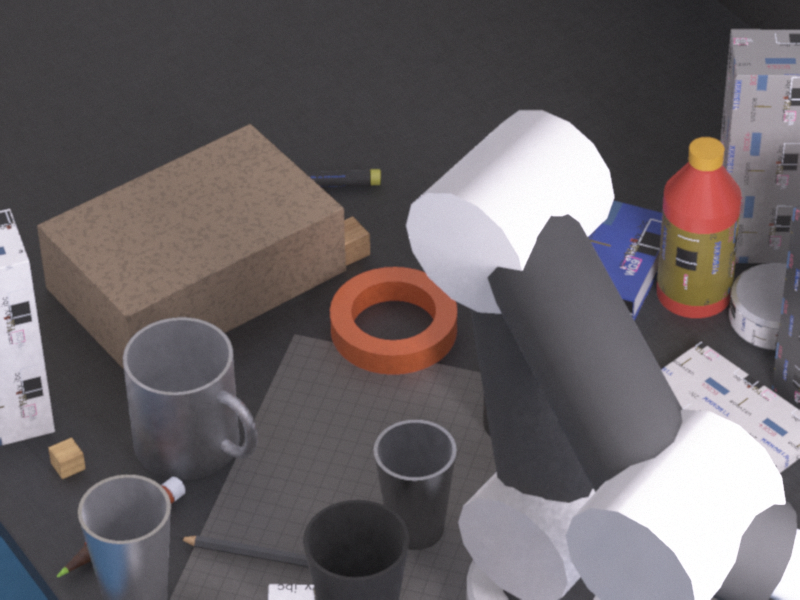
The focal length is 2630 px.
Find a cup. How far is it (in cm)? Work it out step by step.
Position in the image: (128, 537)
Edge pixels: (85, 537), (168, 537)
Apparent size = 168 - 85 = 83 px
True size: about 6.5 cm
Depth = focal length * true size / apparent size = 2630 * 6.5 / 83 = 206.0 cm
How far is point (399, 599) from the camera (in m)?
2.134
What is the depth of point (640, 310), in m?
2.376
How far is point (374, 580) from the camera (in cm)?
202.4
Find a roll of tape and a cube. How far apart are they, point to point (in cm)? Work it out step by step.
Roll of tape: at (392, 350), depth: about 230.7 cm
Cube: at (67, 458), depth: about 222.4 cm
Offset in the image plane: about 28.9 cm
Depth offset = 230.7 - 222.4 = 8.3 cm
Total distance = sqrt(offset in the image plane^2 + depth offset^2) = sqrt(28.9^2 + 8.3^2) = 30.1 cm
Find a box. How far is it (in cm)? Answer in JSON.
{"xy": [763, 139], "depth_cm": 231.6}
